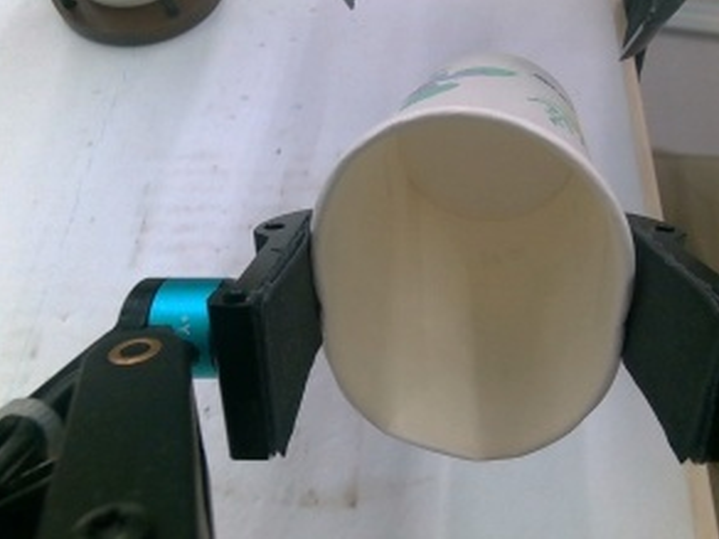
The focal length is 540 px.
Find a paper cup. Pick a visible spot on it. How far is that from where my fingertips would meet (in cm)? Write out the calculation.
Where the fingertips would meet: at (461, 278), depth ≈ 11.4 cm
Paper cup: at (476, 249), depth ≈ 15.8 cm
Forward = object depth - fingertip depth = 15.8 - 11.4 = 4.4 cm
Right of the fingertips ≈ 0.8 cm
Down from the fingertips ≈ -0.6 cm
Straight-line distance = √(forward² + right² + down²) = √(4.4² + 0.8² + (-0.6)²) = 4.5 cm
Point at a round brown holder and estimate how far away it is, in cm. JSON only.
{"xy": [126, 28], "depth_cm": 32.1}
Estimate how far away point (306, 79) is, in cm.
31.8
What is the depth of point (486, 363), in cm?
12.0
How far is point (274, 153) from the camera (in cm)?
29.5
